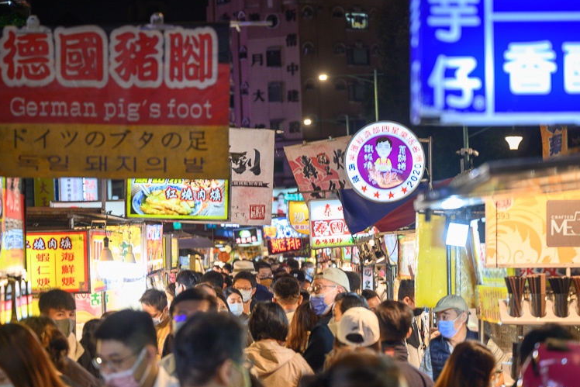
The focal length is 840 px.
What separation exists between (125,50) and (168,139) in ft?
2.63

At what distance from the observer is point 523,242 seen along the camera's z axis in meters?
8.23

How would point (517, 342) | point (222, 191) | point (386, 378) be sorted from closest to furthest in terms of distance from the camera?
point (386, 378)
point (517, 342)
point (222, 191)

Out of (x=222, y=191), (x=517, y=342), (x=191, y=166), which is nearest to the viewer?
(x=191, y=166)

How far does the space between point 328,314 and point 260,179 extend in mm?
5437

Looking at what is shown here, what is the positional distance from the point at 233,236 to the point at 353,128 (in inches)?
1016

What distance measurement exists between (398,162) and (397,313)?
20.3ft

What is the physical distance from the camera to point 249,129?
14.6 m

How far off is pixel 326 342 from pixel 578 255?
257cm

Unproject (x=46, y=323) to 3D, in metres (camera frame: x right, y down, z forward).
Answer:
(-1.85, 0.98, 6.30)

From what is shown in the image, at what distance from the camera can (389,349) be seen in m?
7.17

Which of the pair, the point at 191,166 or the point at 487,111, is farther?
the point at 191,166

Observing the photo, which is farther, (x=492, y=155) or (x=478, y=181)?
(x=492, y=155)

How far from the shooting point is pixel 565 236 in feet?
26.8

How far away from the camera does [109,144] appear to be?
6.49m

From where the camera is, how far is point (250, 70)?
74819 mm

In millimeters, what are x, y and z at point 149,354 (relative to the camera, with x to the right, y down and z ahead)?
(-778, 892, 4601)

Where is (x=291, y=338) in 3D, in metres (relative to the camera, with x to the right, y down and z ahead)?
(0.01, 1.59, 9.17)

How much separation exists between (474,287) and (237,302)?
3765mm

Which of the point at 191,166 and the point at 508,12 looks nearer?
the point at 508,12

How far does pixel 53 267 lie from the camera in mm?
11582

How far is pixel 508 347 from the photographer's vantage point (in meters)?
9.27

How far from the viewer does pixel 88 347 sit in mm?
8290
